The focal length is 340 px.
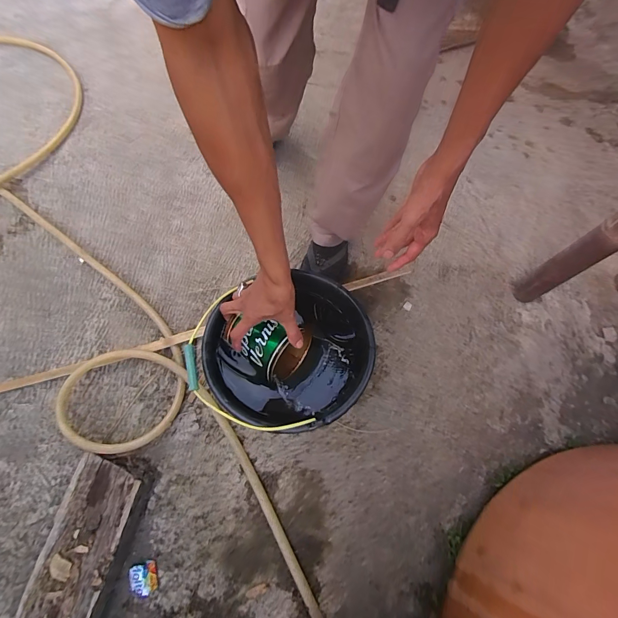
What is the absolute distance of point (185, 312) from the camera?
792mm

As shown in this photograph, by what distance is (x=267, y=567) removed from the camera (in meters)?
0.598

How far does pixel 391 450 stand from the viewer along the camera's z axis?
27.25 inches

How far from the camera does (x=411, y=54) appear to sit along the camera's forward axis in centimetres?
41.0

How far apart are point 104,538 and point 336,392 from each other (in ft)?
1.468

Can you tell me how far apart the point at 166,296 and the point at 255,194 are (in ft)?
1.761

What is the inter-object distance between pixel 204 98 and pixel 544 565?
65.9cm

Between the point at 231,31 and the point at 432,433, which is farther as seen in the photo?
the point at 432,433

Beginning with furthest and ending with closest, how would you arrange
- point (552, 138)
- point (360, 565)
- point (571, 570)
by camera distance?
point (552, 138) > point (360, 565) > point (571, 570)

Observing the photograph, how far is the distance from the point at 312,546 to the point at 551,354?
66.3 cm

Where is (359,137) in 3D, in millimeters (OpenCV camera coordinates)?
(74, -252, 502)

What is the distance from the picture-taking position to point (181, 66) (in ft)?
0.888

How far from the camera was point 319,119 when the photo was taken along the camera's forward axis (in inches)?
41.77

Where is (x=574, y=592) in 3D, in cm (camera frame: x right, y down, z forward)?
(30.1, 32.2, 38.9)

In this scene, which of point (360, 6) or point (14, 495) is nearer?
point (14, 495)

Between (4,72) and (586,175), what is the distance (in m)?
1.819

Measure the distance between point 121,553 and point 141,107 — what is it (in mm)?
1123

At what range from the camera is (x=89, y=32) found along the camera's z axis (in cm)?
119.6

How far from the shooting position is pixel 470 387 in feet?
2.466

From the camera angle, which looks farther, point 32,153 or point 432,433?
point 32,153

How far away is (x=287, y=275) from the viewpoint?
1.525ft

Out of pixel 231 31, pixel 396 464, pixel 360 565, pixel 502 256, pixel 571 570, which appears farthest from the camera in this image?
pixel 502 256

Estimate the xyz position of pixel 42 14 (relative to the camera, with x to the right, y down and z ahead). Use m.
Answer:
(-0.942, -1.040, 1.213)
